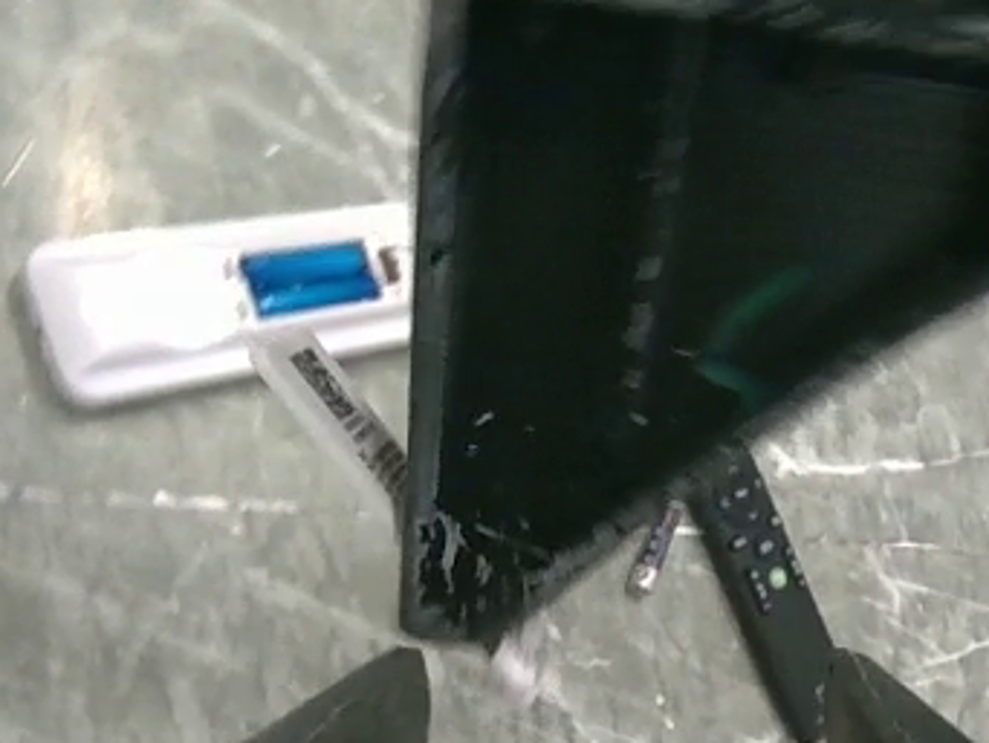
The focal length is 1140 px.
<question>On the horizontal interval spanning the centers of the white rectangular remote at (148,313) and the black remote at (733,510), which end, right or left, is the white rectangular remote at (148,313) at?</question>
<answer>left</answer>
<question>Looking through the camera, which side of the black remote at (733,510) does the white rectangular remote at (148,313) sit on, right or left?</question>
<answer>left</answer>
